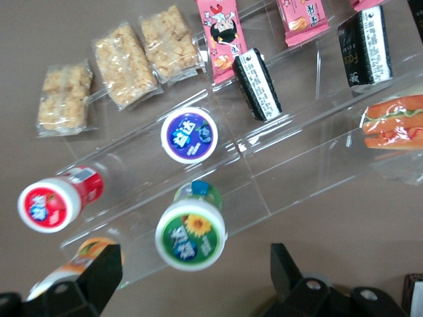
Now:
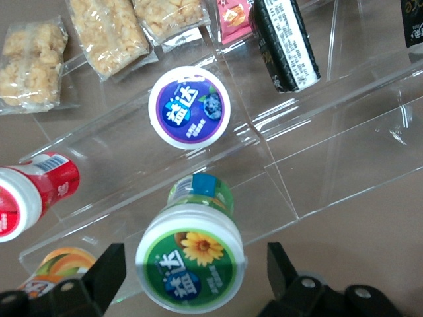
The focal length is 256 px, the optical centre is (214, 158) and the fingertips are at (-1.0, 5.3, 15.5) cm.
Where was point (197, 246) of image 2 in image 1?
[194, 224]
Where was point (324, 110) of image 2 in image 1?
[292, 131]
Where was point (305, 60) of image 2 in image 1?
[270, 100]
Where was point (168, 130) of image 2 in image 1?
[174, 150]
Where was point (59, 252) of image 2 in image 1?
[92, 240]
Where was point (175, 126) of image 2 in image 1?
[179, 147]
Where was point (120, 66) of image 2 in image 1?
[135, 98]
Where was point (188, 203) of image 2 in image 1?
[189, 198]
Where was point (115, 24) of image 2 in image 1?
[132, 67]
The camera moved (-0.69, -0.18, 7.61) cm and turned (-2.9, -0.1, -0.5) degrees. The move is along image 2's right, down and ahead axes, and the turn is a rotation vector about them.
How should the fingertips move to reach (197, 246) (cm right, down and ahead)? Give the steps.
Match in image 1: (194, 224)
Lens distortion: small
With the camera's turn undone = (194, 224) rotated by (2.9, 0.1, 0.5) degrees = (194, 210)
Parallax in y = 210 − 246 = -36 px
Pixels from centre = 210 − 158 = 52 px
Depth = (focal length × move down − pixels from centre × move ahead) / parallax = (256 × (-0.18) − 52 × 7.61) / (-36) = (-46.08 − 395.72) / (-36) = -441.8 / (-36) = 12.3 cm
Right of the camera = (x − centre x) × depth / focal length = (197 − 214) × 12.3 / 256 = -0.8 cm
Down from the camera = (y − centre y) × depth / focal length = (246 − 158) × 12.3 / 256 = 4.2 cm
Offset = (right, down, depth) − fingertips = (-0.8, 4.2, 12.3) − (-1.0, 5.3, 15.5) = (0.2, -1.1, -3.2) cm
Between the fingers? maybe
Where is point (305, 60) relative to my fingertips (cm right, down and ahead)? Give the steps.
Match in image 1: (270, 100)
Lens distortion: small
With the camera's turn undone = (270, 100) rotated by (2.9, 0.1, 0.5) degrees = (272, 87)
Parallax in x = 272 − 305 = -33 px
Pixels from centre = 272 − 214 = 58 px
Depth = (focal length × move right − pixels from centre × move ahead) / parallax = (256 × (-0.69) − 58 × 7.61) / (-33) = (-176.64 − 441.38) / (-33) = -618.02 / (-33) = 18.7 cm
Right of the camera ≈ 6.7 cm
Down from the camera ≈ -7.3 cm
Offset = (right, down, depth) − fingertips = (6.7, -7.3, 18.7) − (-1.0, 5.3, 15.5) = (7.7, -12.6, 3.2) cm
Between the fingers? no
